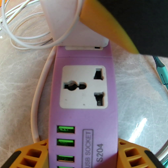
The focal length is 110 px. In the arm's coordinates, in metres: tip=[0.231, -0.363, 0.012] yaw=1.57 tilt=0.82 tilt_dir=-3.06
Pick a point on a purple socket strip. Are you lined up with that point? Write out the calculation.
Purple socket strip: pixel (82, 118)
Where the gripper would land if lowered vertically: (74, 138)
Gap right in the image ≈ 0.009 m
Gap up in the image ≈ 0.018 m
Image right, in the arm's axes = (cos(yaw), sin(yaw)) = (cos(1.57), sin(1.57)) = (0.001, 1.000)
Image up, in the arm's axes = (-sin(yaw), cos(yaw)) = (-1.000, 0.001)
Move = gap right × image right + gap up × image up = 0.009 × (0.001, 1.000) + 0.018 × (-1.000, 0.001) = (-0.018, 0.009) m
New position = tip + move = (0.231, -0.363) + (-0.018, 0.009) = (0.213, -0.354) m
Length of the move = √((-0.018)² + 0.009²) = 0.02012 m
Lined up (within 0.02 m)? 0.02012 ≥ 0.02, so no
